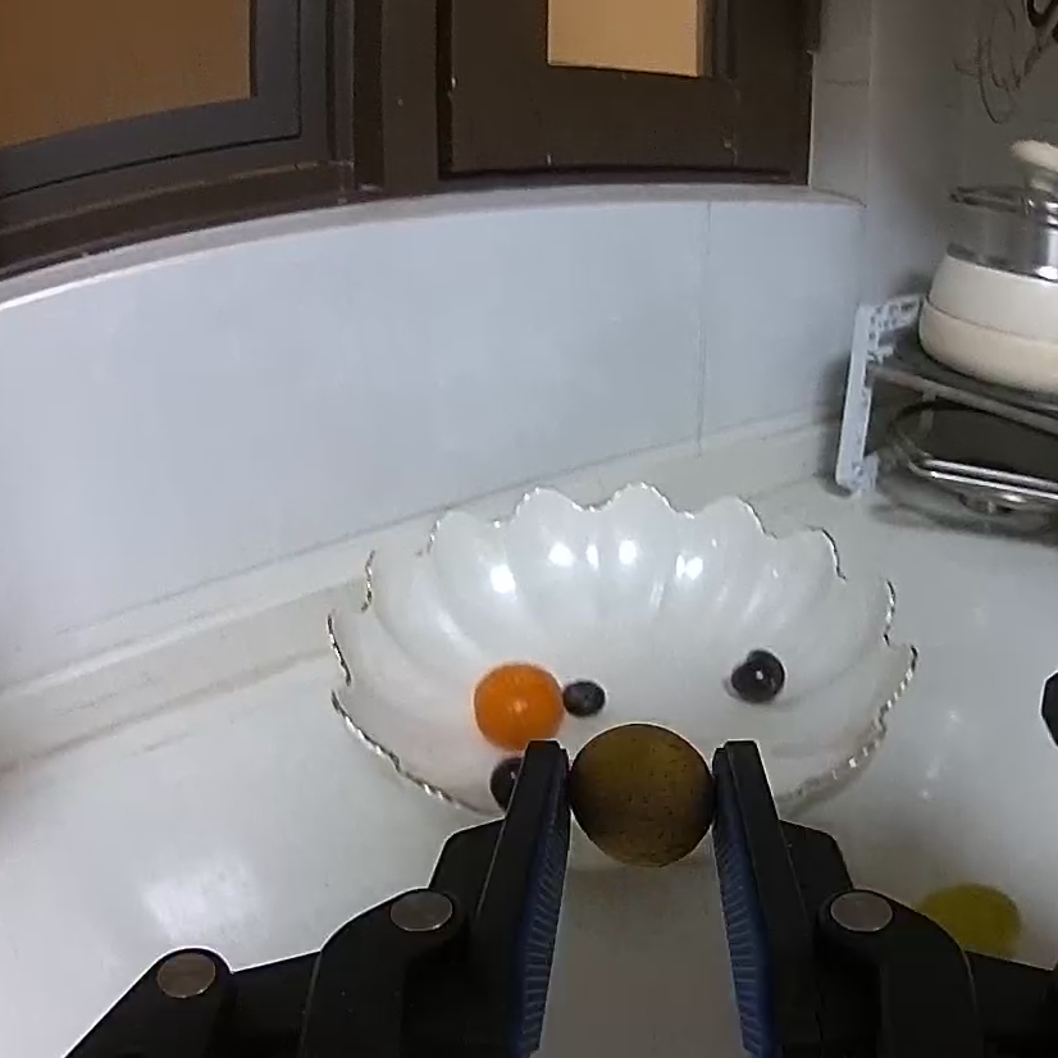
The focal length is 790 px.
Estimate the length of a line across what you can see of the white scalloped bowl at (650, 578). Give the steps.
True size ≈ 28.0 cm
Edge pixels: (332, 646), (917, 650)
Apparent size = √((917 - 332)² + (650 - 646)²) = 585 px
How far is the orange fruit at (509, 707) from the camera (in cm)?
37.8
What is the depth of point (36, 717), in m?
0.349
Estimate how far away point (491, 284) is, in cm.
44.9
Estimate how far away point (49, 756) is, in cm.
35.6
